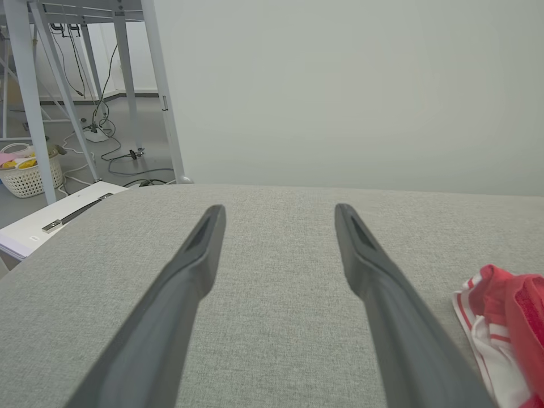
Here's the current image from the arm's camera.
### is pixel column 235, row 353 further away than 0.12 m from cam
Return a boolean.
True

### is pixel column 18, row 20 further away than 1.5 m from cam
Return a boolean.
False

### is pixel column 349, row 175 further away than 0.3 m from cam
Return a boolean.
True

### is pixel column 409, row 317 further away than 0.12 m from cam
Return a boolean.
False

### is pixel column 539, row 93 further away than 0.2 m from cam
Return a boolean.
True

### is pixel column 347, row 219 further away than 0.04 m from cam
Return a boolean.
True

